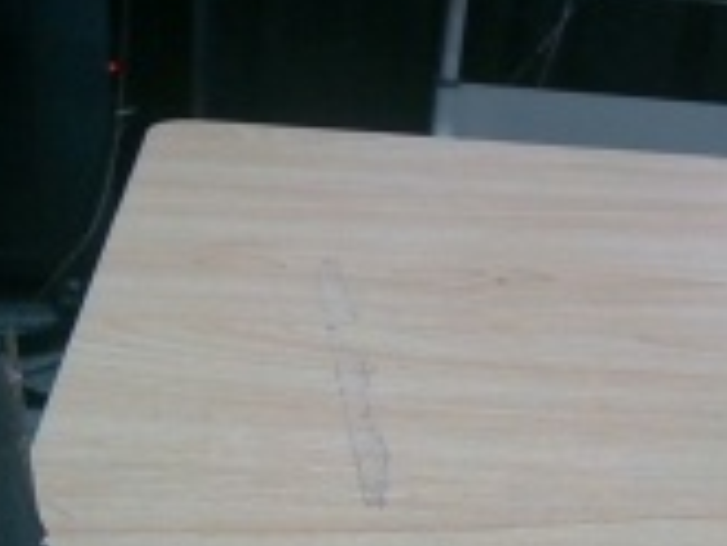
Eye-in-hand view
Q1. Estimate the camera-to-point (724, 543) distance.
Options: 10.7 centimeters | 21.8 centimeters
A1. 21.8 centimeters

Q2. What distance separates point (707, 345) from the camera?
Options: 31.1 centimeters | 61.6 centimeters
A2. 31.1 centimeters

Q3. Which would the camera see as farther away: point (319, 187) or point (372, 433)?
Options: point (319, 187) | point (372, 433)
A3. point (319, 187)

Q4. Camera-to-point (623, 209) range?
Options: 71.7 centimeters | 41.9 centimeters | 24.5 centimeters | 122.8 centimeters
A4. 41.9 centimeters

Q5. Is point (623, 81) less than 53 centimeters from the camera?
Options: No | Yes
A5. No

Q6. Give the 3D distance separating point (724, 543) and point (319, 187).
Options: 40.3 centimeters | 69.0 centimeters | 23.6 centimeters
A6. 23.6 centimeters

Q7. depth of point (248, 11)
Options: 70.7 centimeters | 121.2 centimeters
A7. 121.2 centimeters

